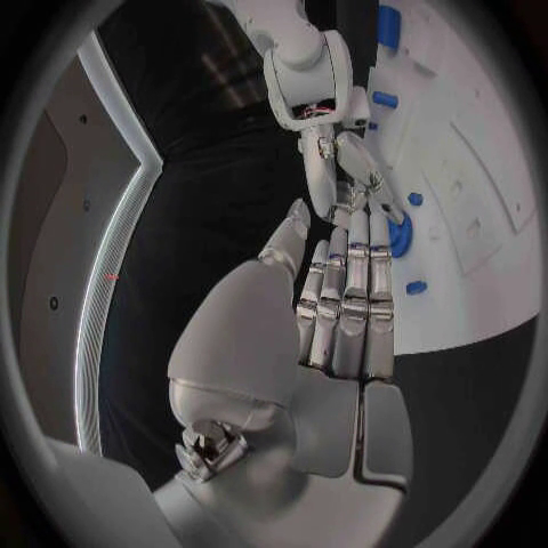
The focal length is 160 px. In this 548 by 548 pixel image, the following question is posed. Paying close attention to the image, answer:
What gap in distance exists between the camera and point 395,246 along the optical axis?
0.638ft

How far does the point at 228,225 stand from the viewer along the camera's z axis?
33.52 inches

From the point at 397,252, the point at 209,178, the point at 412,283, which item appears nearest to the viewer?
the point at 412,283

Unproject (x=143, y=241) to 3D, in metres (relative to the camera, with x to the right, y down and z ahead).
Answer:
(-1.030, -0.204, 0.935)

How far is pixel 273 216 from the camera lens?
2.706 feet

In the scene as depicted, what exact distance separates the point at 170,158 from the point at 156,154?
15.1cm

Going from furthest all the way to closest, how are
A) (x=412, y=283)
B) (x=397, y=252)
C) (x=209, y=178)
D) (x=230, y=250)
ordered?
(x=209, y=178) → (x=230, y=250) → (x=397, y=252) → (x=412, y=283)

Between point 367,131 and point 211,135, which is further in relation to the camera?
point 211,135

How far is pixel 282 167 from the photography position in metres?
0.932

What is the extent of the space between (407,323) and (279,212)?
2.451 feet

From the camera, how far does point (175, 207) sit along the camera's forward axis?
97.7 centimetres

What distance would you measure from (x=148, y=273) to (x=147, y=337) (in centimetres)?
34.8

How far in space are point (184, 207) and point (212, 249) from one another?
1.417 ft

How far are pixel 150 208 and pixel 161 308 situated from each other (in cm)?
80.1

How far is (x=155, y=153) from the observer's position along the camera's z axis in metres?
1.023

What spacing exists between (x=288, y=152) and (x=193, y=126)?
957 mm

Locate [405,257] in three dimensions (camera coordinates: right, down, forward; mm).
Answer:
(196, -20, 186)

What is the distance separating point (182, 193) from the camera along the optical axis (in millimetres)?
1010

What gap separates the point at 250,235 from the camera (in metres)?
0.810

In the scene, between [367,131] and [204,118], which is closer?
[367,131]

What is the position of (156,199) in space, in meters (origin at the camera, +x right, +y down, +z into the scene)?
(-1.031, -0.521, 1.054)

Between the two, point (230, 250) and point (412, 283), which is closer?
point (412, 283)

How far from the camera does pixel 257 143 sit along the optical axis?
3.452 feet
